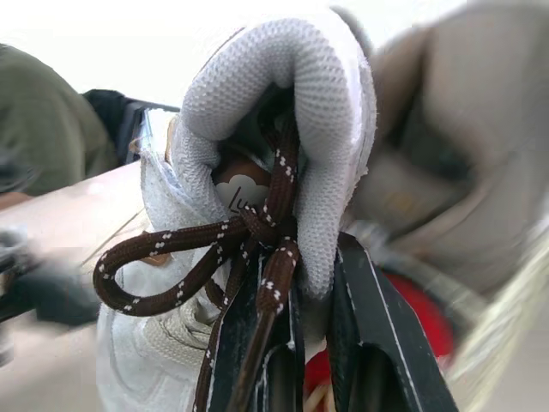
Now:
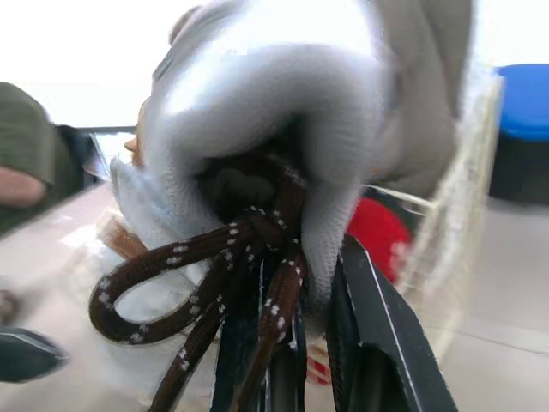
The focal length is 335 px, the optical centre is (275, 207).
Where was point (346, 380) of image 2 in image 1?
on the gripper
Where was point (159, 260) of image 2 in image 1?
on the gripper
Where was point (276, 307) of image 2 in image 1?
on the gripper
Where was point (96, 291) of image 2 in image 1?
on the gripper
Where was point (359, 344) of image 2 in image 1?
on the gripper
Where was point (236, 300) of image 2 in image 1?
on the gripper
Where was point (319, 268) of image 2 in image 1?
moved
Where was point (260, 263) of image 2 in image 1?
on the gripper
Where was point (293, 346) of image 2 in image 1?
on the gripper
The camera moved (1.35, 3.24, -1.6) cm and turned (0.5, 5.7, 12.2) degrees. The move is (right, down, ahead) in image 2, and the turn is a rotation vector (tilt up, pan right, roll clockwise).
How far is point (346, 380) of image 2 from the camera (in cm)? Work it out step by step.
Match in image 1: it moves with the camera, so can't triangulate
Depth by eye ≈ 6.2 cm
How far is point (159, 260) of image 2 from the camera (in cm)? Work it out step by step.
Match in image 1: it moves with the camera, so can't triangulate
Depth by eye ≈ 6.0 cm
